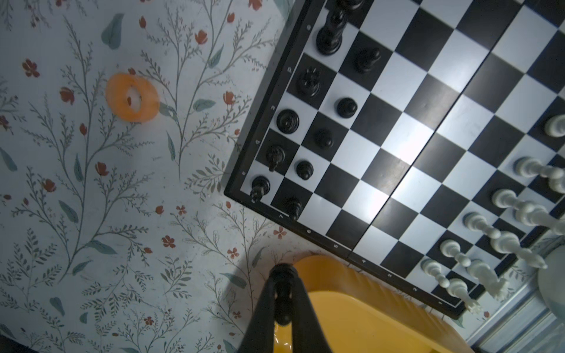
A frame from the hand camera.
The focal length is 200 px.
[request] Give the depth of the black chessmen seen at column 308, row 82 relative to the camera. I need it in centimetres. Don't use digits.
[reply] Sixteen centimetres.
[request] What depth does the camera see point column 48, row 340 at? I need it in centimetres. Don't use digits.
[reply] Thirty centimetres.
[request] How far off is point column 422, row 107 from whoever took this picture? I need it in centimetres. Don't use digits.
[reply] Sixteen centimetres.
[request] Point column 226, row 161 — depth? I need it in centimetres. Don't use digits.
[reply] Twenty-one centimetres.
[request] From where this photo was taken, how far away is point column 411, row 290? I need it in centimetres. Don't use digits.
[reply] Twenty-one centimetres.
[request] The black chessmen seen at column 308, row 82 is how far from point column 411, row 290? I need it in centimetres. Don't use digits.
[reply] Twenty-two centimetres.
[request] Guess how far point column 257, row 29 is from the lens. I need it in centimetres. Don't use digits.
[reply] Seventeen centimetres.
